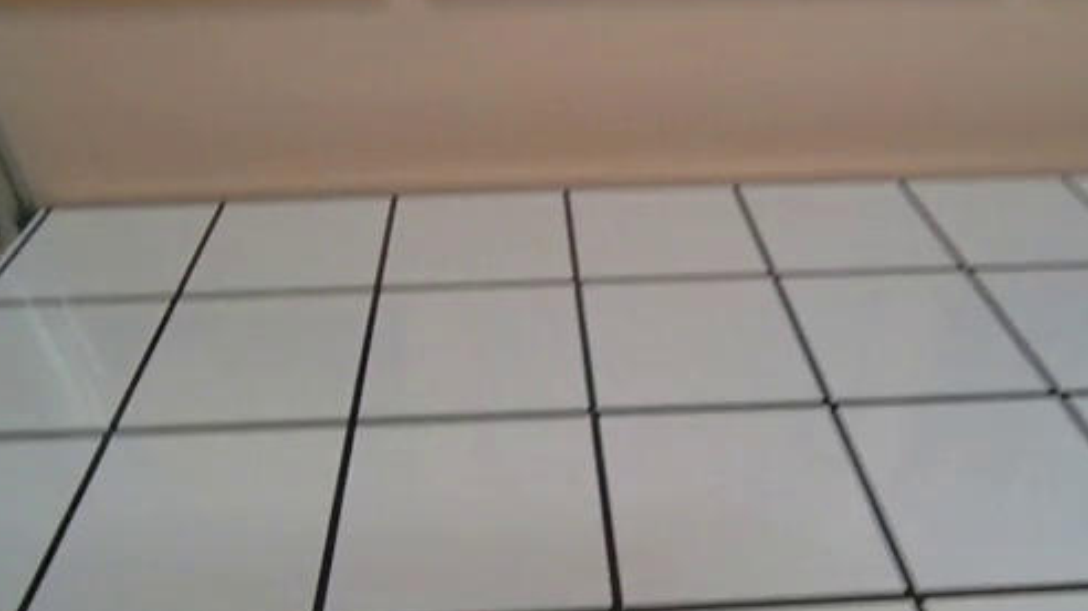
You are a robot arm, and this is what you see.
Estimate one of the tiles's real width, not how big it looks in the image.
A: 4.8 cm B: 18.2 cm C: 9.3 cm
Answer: C
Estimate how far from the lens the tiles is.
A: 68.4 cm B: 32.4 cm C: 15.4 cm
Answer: B
